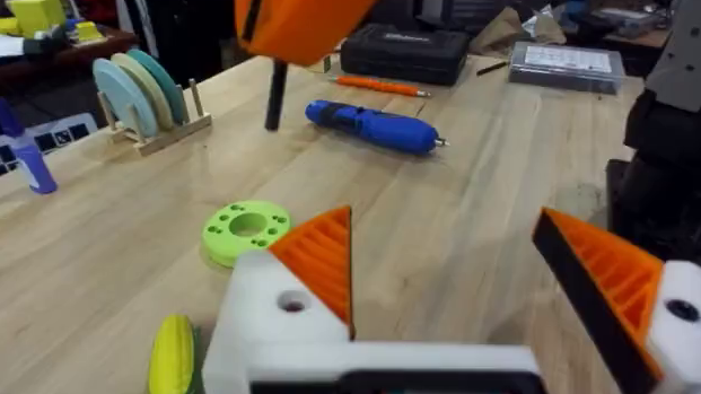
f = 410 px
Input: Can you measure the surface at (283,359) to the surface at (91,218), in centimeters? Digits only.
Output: 43.7
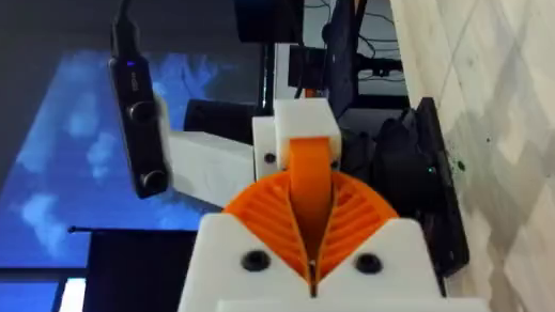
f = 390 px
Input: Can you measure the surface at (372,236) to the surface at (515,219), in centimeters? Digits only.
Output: 19.9
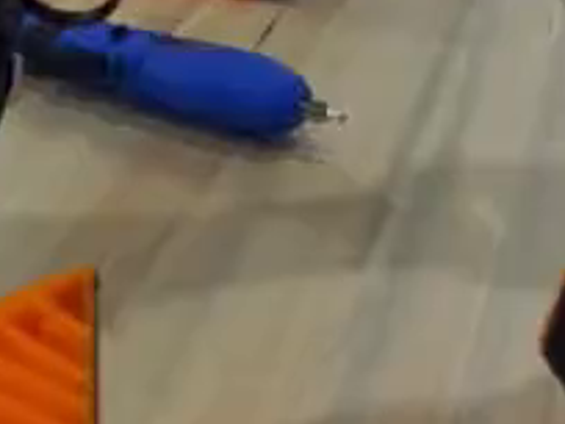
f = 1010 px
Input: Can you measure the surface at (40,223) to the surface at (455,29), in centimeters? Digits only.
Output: 36.3
